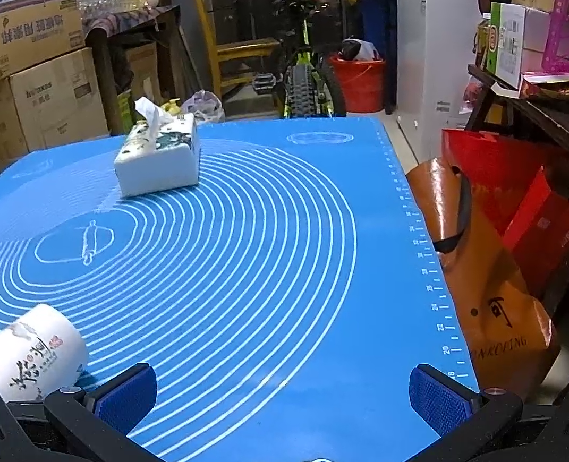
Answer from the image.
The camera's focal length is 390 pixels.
Point to an orange bag, then give the depth in metres.
Answer: (486, 274), 0.587m
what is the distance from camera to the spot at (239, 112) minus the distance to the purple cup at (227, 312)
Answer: no purple cup in this image
